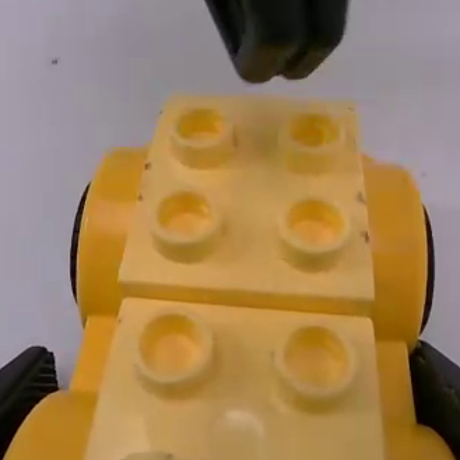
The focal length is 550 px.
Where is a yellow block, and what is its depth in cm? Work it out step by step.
Pixel: (230, 403)
Edges: (99, 401), (378, 401)
Span in pixels = 378 - 99 = 279 px
True span ~ 3.2 cm
Distance from the camera = focal length * true span / span in pixels = 550 * 3.2 / 279 = 6.3 cm
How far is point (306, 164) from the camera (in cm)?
8.2
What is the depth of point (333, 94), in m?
0.153
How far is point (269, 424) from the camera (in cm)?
6.1
